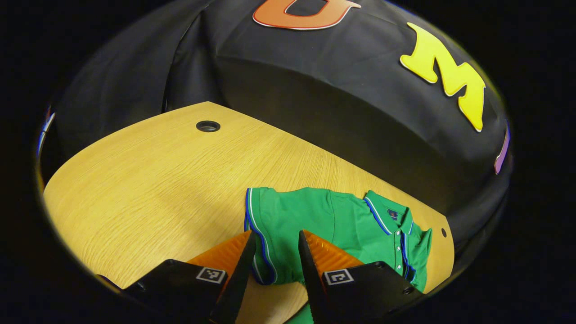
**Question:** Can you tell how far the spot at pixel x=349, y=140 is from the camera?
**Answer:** 32.7 cm

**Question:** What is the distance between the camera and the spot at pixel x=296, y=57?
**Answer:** 24.1 cm

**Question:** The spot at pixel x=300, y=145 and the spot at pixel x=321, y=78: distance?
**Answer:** 18.7 cm

